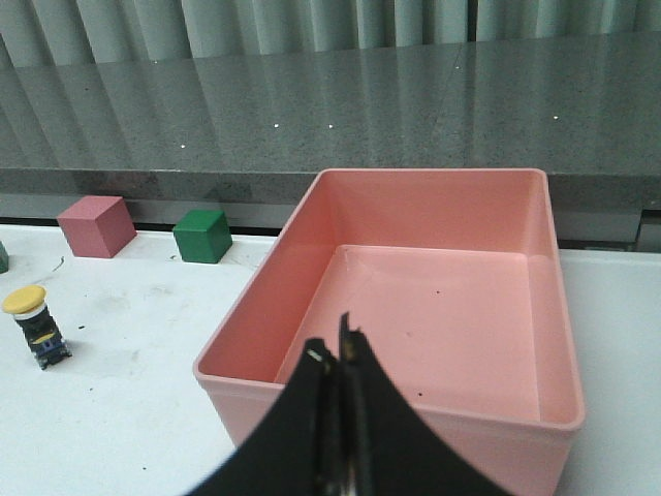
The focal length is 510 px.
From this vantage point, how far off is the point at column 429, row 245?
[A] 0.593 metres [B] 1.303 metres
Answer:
A
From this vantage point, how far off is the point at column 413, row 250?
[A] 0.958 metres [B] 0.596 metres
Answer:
B
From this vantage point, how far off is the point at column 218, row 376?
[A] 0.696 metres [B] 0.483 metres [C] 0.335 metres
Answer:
C
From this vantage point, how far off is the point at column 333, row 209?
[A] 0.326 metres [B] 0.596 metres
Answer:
B
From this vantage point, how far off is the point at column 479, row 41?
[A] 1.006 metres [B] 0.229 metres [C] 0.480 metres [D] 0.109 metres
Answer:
A
